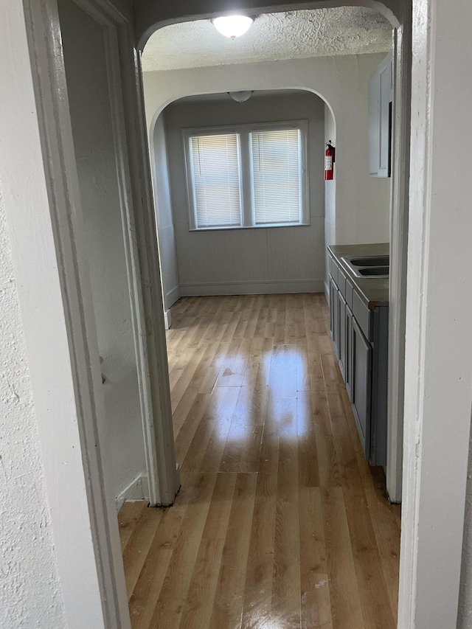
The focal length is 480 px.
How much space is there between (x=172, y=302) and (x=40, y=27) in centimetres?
576

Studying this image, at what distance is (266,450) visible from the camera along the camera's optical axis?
2783mm

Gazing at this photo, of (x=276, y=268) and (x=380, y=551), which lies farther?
(x=276, y=268)

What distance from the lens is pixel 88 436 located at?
1.04 m

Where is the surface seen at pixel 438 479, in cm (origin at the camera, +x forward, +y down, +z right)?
(96, 33, 40)

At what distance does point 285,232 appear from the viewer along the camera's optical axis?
6.65 metres

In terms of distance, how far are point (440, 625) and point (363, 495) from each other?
132cm

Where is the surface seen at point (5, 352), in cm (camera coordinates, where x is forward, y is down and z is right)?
(100, 8, -48)

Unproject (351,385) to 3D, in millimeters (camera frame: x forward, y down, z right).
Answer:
(2994, 438, 713)

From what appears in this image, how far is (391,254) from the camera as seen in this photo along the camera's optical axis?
2.09m

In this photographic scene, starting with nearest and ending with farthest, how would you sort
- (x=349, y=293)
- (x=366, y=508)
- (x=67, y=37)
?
(x=67, y=37) → (x=366, y=508) → (x=349, y=293)

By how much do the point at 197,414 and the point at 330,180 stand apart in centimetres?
312

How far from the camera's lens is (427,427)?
94cm

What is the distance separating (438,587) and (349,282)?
208 centimetres

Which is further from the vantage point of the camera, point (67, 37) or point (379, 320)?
point (379, 320)

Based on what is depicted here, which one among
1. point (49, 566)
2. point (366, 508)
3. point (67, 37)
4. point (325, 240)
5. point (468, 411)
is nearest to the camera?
point (468, 411)

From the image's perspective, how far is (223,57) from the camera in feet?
13.7

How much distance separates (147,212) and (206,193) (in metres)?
4.78

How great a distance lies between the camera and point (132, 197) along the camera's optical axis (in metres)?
2.01

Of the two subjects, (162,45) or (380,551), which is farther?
(162,45)

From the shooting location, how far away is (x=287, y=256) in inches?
265

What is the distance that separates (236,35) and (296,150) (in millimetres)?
3372

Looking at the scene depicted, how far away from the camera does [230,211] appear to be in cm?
673
